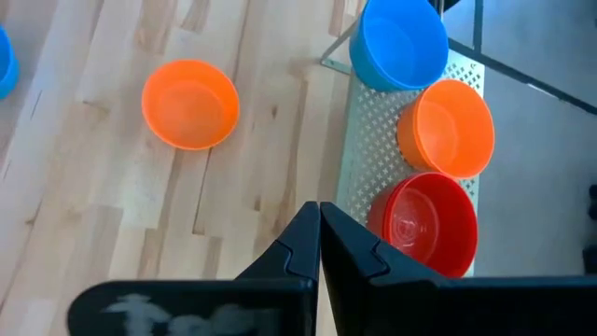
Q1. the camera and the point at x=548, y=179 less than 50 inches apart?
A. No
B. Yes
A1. A

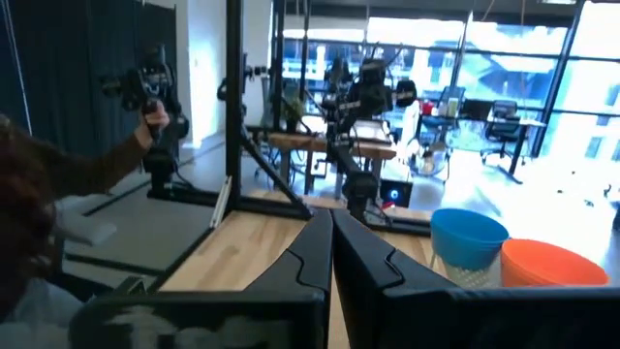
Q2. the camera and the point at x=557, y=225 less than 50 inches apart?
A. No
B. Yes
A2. A

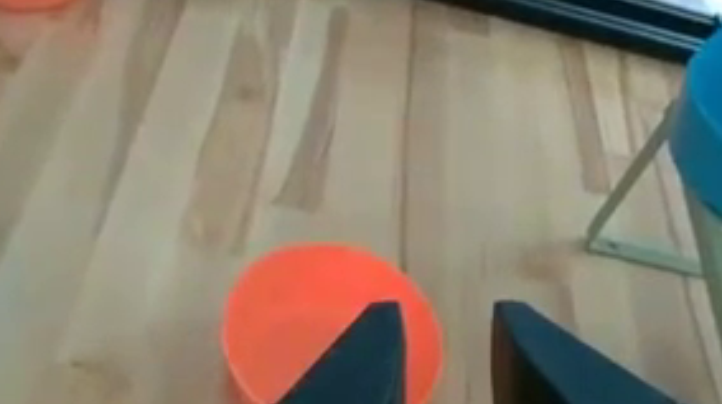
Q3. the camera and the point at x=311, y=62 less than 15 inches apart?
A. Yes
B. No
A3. B

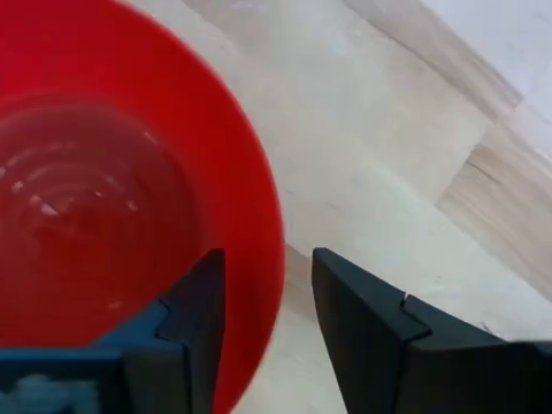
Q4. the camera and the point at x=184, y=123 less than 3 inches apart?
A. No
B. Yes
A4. A

